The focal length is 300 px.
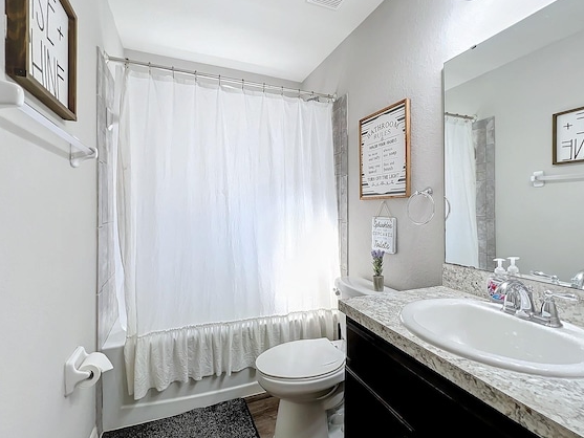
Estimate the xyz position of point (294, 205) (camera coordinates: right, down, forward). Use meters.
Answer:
(0.02, -0.09, 2.07)

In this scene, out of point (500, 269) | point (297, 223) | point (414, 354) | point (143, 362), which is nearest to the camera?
point (414, 354)

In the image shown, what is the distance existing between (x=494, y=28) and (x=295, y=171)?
128 centimetres

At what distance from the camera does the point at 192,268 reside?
180cm

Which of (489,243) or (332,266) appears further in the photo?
(332,266)

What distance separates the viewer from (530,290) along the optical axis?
1.02m

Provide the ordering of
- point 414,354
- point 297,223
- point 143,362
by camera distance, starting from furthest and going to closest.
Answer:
point 297,223, point 143,362, point 414,354

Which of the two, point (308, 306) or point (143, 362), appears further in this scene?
point (308, 306)

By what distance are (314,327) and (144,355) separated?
108 centimetres

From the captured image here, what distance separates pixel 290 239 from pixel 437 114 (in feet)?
3.79

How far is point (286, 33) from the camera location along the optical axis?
2009 mm

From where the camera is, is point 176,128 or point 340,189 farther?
point 340,189

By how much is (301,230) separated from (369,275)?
54 cm

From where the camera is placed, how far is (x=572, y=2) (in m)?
0.92

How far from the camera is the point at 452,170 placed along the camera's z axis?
1.33 meters

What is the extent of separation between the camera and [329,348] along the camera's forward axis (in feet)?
5.61

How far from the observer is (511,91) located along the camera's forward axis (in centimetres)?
110

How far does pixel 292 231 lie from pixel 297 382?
95 cm

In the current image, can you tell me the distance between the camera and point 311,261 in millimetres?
2115

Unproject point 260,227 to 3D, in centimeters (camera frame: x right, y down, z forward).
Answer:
(-21, 6, 197)

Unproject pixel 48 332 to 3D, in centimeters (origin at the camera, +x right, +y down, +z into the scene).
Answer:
(-76, 36, 94)

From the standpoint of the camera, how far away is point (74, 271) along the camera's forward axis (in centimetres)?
119

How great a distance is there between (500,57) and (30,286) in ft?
5.76
